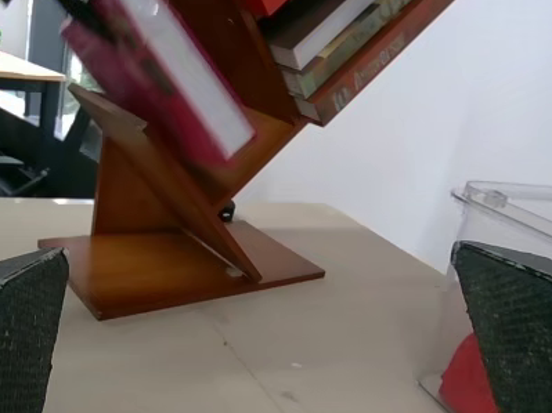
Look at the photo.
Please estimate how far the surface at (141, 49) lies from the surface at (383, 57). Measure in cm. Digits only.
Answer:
24.1
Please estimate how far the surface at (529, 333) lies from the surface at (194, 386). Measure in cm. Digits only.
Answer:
35.3
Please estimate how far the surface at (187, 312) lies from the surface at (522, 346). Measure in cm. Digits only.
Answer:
43.5
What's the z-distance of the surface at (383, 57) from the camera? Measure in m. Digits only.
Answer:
0.522
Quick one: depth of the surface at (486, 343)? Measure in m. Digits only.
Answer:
0.096
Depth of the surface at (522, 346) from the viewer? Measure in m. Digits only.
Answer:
0.086
